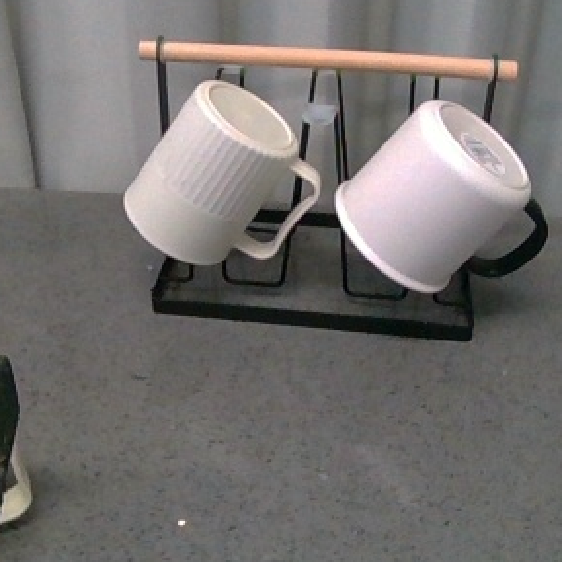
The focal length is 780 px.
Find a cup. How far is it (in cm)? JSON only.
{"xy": [227, 149], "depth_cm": 46.8}
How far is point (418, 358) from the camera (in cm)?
51.7
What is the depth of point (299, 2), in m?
0.610
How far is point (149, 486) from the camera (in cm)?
42.8
